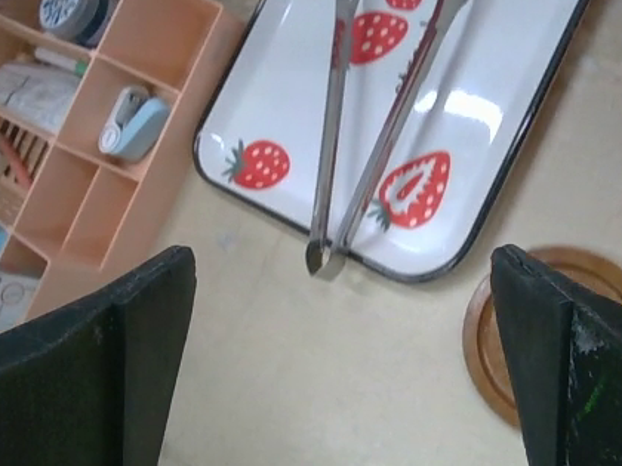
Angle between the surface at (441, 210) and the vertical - 89°
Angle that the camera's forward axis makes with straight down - 34°
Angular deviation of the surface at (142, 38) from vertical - 1°
